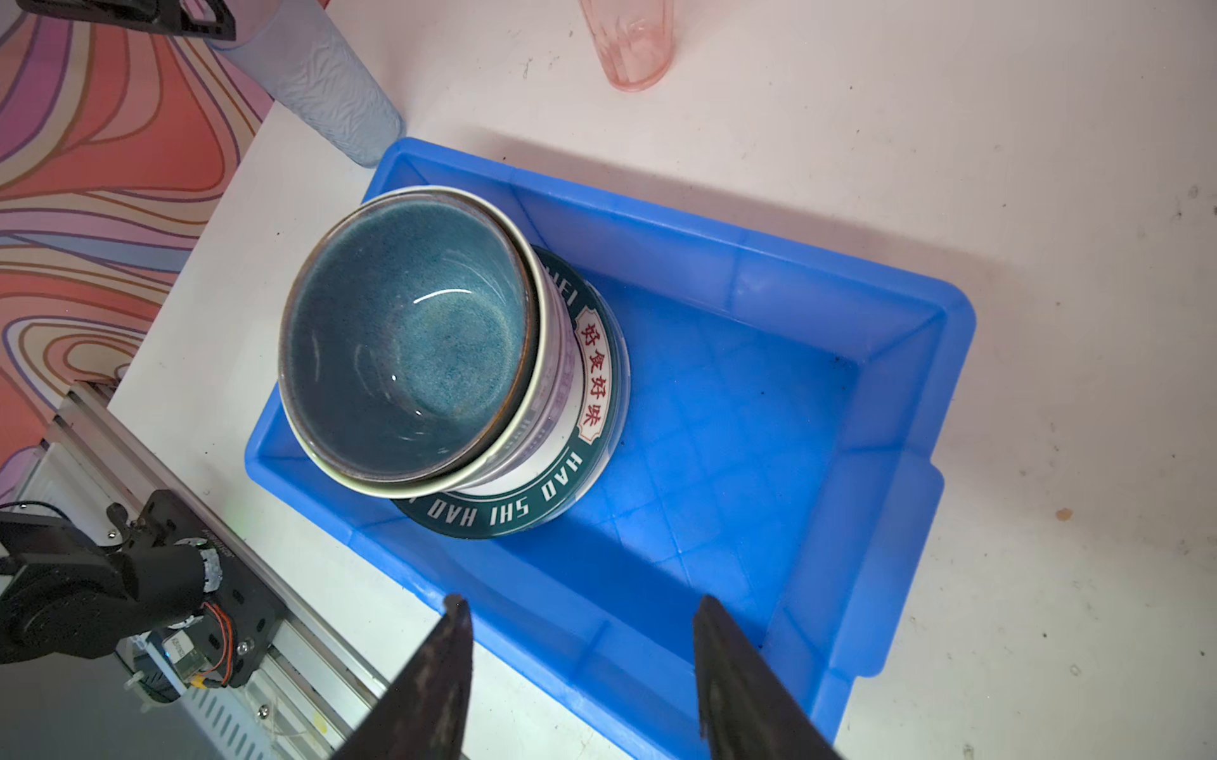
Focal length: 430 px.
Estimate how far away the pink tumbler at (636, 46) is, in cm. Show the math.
Physical size ≈ 6.7 cm
Edge pixels: (594, 46), (676, 46)
Size in pixels = 676 - 594 = 82 px
Depth = focal length · physical size / size in pixels = 430 · 6.7 / 82 = 35.1 cm
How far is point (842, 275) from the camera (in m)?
0.207
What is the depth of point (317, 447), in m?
0.213
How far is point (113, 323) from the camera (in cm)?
51.2
